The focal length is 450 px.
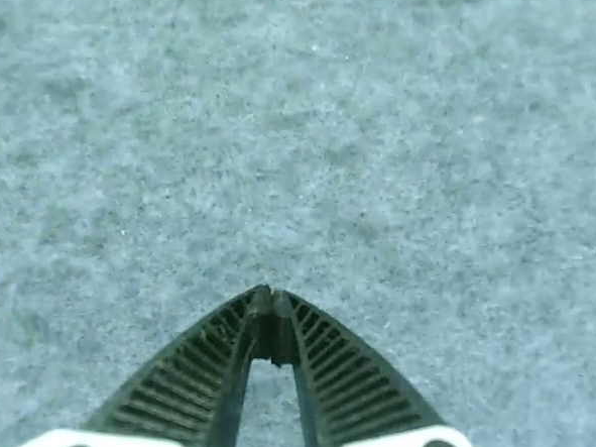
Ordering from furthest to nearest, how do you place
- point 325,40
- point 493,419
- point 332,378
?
point 325,40, point 493,419, point 332,378

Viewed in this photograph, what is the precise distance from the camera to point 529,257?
14.5 centimetres

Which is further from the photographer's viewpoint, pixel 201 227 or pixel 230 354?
pixel 201 227

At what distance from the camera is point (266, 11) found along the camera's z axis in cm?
16.2

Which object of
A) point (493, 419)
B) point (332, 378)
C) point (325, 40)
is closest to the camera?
point (332, 378)

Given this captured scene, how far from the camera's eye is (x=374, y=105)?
15.5 centimetres

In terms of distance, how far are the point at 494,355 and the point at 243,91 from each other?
0.391 feet

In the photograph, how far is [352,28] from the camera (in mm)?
159

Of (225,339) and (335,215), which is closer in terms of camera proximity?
(225,339)

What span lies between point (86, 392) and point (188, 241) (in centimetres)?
5.6

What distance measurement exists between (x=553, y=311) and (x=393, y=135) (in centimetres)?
7.5

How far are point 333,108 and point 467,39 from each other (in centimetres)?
5.3

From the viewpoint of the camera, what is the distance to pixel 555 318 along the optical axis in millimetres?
142

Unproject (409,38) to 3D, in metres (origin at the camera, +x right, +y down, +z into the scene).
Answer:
(0.039, -0.064, 0.158)

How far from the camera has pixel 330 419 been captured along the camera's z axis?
83mm

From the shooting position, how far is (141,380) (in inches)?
3.50

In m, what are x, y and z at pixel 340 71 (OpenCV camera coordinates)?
(0.015, -0.053, 0.157)

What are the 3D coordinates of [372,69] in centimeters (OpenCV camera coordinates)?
(2.6, -5.3, 15.7)

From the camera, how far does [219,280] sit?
0.148 m

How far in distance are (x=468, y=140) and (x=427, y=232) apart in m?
0.034

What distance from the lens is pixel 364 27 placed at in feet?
0.522

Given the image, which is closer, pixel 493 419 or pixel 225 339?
pixel 225 339

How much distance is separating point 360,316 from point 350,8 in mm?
107
